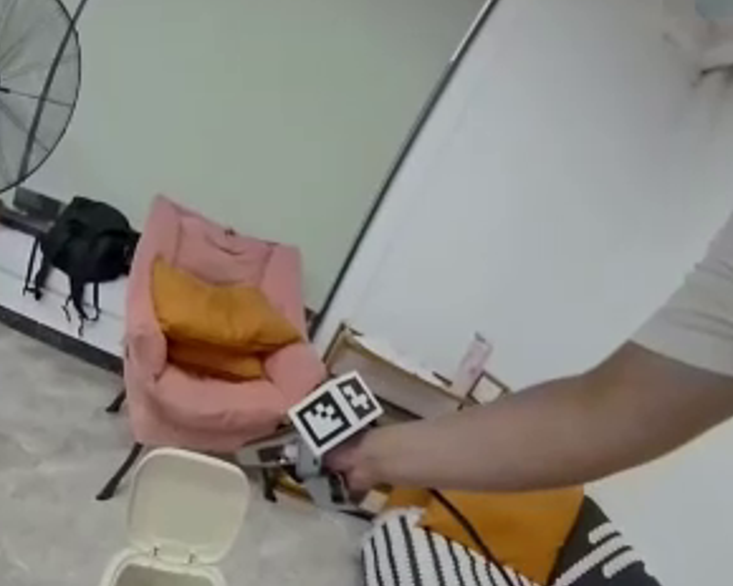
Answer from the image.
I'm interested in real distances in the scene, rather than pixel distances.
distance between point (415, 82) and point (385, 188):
51.8 centimeters
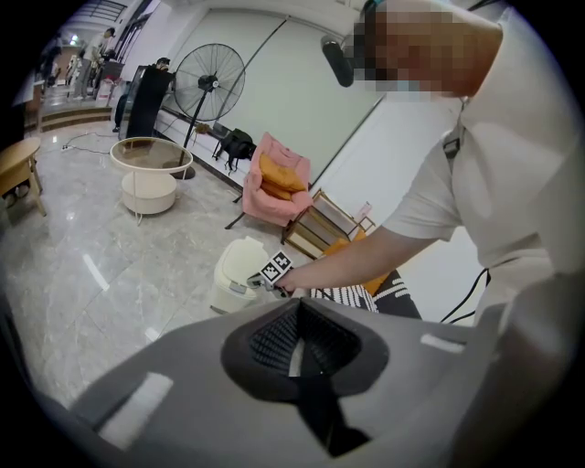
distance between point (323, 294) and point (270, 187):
98.9 centimeters
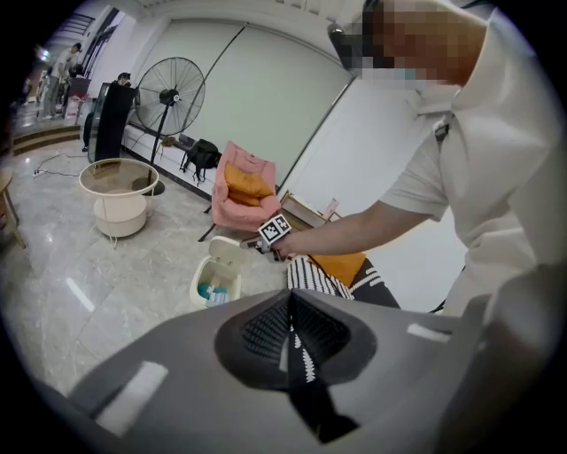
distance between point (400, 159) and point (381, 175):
40.5 centimeters
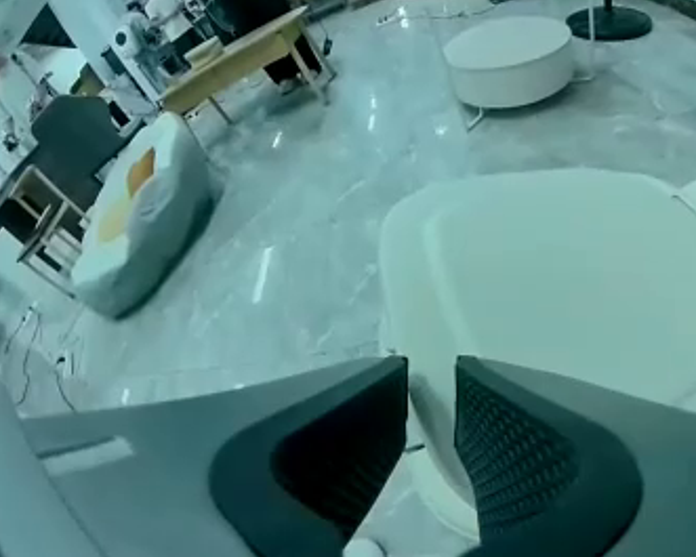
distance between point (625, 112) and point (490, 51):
47.1 centimeters
